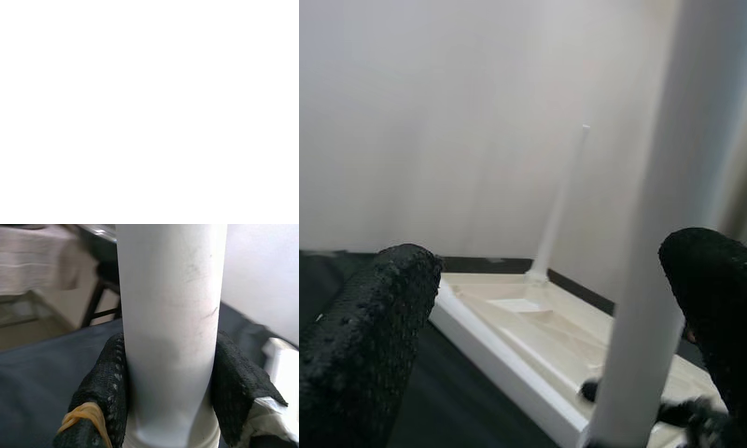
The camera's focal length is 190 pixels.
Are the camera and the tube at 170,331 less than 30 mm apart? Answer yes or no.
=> No
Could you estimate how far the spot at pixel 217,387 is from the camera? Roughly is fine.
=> 69 mm
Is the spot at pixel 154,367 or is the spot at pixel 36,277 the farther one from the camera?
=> The spot at pixel 36,277
